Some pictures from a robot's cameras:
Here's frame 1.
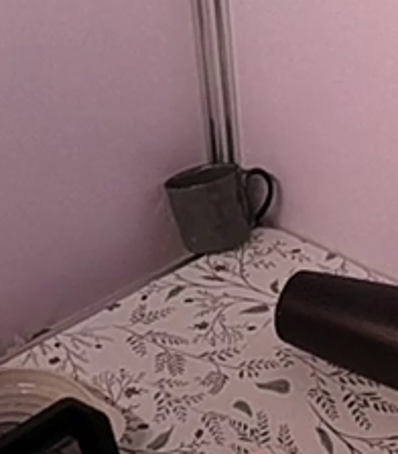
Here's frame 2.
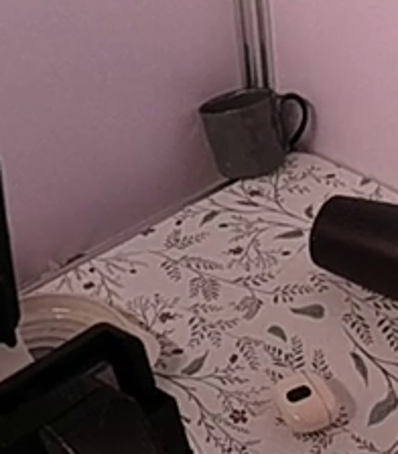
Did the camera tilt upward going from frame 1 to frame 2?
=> No
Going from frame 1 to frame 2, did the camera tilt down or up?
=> Down
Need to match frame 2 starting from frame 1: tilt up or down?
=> Down
